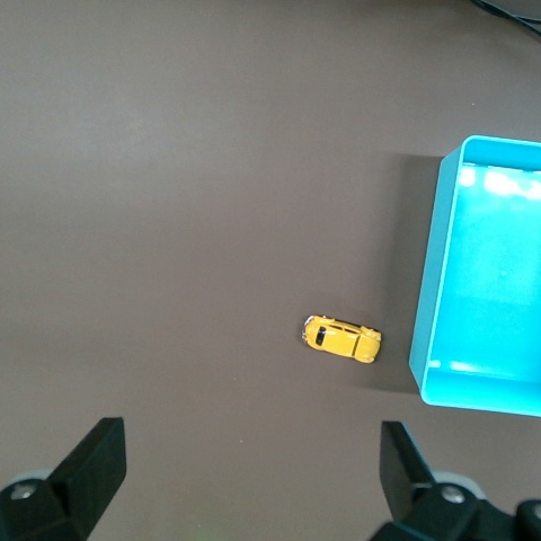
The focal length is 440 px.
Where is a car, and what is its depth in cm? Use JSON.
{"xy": [342, 338], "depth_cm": 59.5}
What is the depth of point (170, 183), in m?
0.605
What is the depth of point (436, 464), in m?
0.648
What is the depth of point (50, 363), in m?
0.643
